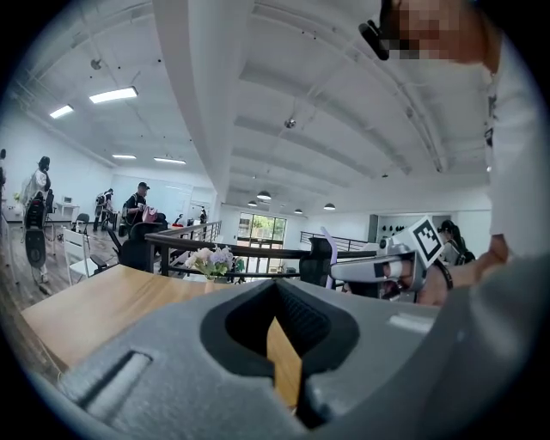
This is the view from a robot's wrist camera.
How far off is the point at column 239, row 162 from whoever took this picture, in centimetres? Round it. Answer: 492
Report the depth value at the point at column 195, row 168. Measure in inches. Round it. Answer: 184
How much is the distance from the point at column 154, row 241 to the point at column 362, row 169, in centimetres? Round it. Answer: 605
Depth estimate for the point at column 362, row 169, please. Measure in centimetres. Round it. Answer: 439
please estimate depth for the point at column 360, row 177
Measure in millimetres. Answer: 4967
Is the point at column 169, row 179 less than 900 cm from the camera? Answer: yep
